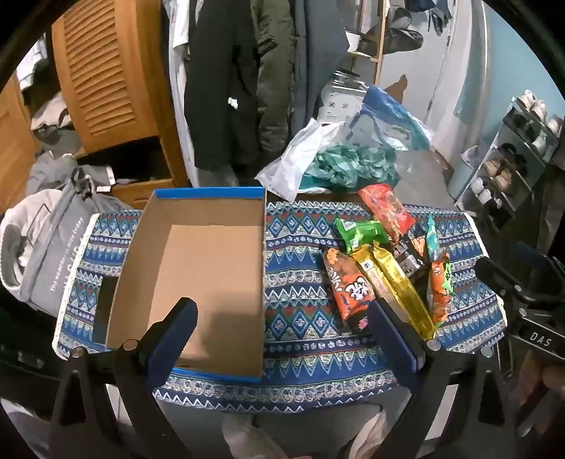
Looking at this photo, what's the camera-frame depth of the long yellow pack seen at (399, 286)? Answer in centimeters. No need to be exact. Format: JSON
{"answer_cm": 33}
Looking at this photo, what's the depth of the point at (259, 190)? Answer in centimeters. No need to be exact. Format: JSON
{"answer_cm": 37}
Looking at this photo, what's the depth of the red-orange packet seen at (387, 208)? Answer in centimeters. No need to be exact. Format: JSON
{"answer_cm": 46}
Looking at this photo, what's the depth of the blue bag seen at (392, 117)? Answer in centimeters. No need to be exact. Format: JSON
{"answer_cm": 44}
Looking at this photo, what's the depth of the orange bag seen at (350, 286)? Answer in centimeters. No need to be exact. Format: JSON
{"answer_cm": 31}
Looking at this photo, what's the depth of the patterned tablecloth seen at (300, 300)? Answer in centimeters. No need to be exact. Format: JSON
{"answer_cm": 35}
